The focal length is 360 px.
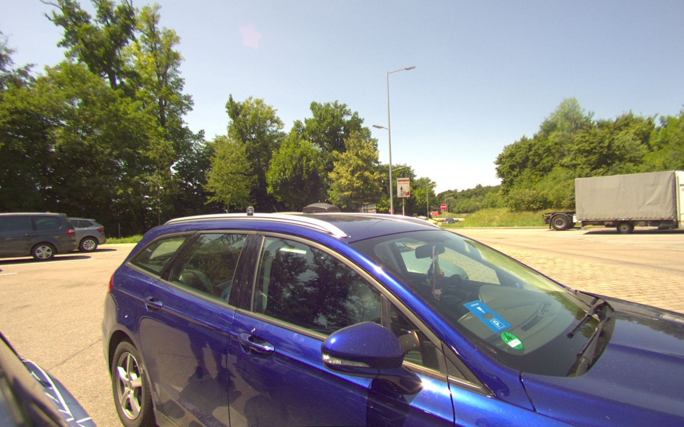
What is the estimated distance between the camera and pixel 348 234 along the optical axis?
2.59 m

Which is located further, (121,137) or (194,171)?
(194,171)

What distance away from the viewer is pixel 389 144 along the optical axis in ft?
89.0

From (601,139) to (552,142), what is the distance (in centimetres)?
1265

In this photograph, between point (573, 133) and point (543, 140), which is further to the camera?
point (543, 140)

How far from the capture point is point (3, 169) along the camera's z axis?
22203 mm

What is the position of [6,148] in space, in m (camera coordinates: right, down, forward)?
(-19.31, -3.64, 20.78)

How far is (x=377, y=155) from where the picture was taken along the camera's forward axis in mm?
24214

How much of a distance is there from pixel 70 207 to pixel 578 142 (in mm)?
46973

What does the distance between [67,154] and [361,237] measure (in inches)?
1114

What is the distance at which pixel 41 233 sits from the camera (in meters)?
12.6

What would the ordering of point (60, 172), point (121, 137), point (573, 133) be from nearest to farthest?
point (60, 172) < point (121, 137) < point (573, 133)

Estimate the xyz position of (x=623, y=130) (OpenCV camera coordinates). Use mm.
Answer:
(32483, -8975, 40227)

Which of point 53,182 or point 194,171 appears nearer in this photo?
point 53,182

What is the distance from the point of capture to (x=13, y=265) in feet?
39.1

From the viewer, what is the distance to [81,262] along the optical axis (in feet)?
41.3

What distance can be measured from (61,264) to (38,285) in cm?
462

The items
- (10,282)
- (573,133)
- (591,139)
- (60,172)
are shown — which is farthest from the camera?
(573,133)

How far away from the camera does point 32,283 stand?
8.30 meters

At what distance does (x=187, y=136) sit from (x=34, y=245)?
1290 inches

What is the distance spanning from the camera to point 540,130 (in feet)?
161

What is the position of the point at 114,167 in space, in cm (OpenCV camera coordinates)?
(-1681, -332, 2694)

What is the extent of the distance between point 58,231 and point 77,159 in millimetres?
14749
